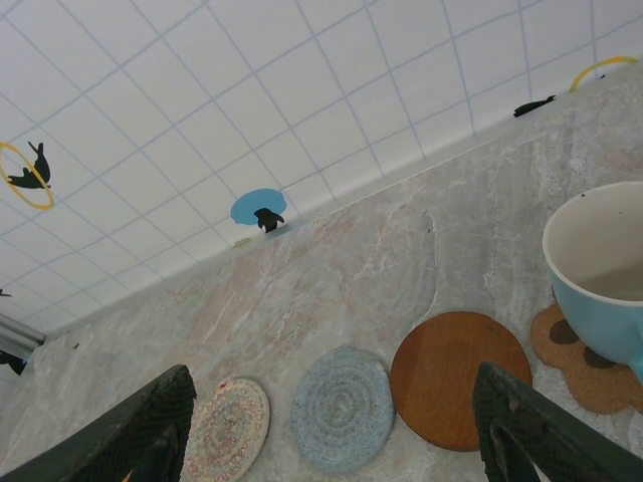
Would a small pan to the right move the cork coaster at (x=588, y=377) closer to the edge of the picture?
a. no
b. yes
a

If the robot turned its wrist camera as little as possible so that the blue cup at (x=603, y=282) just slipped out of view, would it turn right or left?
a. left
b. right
a

